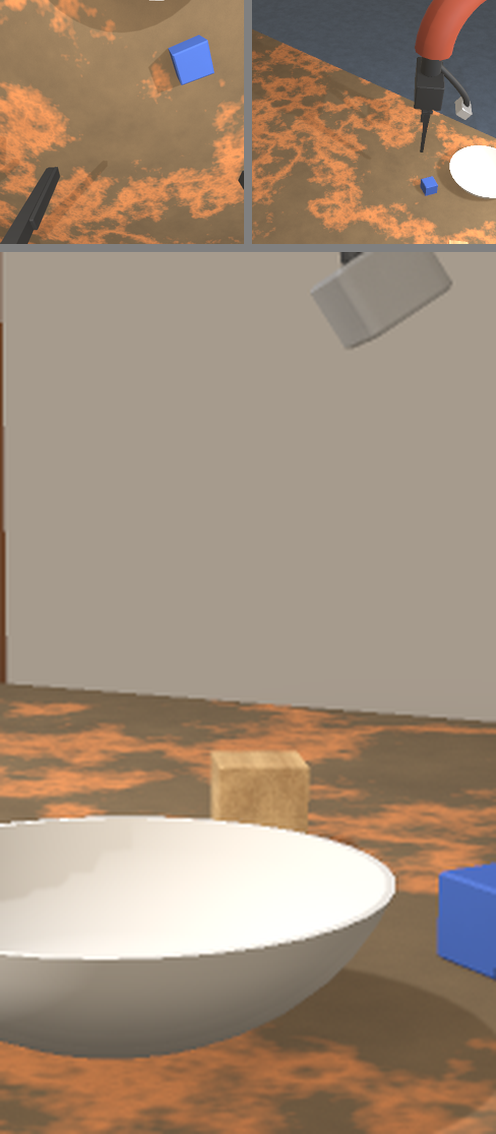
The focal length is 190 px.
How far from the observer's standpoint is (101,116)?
25.8cm

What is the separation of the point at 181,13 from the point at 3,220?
1.635 ft

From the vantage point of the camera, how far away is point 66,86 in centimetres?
23.9

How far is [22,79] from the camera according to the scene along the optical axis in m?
0.24

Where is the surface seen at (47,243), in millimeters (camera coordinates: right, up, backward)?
(-177, -287, -456)

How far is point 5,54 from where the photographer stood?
0.736ft

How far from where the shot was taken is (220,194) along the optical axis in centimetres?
32.3

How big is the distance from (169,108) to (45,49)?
0.16 metres

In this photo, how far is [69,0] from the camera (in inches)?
7.54

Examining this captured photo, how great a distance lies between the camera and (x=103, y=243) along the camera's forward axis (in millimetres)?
440

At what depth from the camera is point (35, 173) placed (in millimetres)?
327

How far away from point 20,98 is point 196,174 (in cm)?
27.7

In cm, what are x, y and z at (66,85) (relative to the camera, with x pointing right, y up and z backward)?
(-6.8, 4.4, -23.9)

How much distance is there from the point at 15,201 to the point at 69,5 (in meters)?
0.36

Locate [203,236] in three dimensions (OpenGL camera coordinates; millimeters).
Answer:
(170, -239, -395)

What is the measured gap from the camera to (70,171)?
31.9 centimetres
